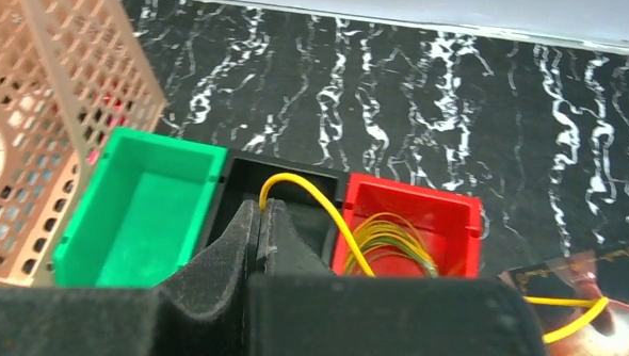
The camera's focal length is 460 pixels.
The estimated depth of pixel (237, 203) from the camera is 48 cm.
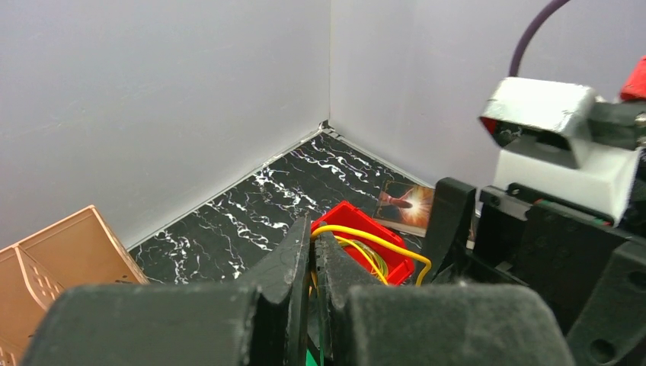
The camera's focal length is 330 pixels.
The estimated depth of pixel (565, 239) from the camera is 15 cm.
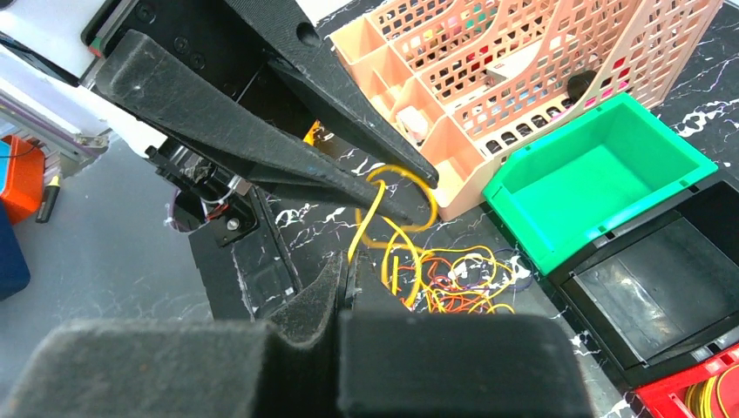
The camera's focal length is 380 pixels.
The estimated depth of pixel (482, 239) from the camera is 46 cm.
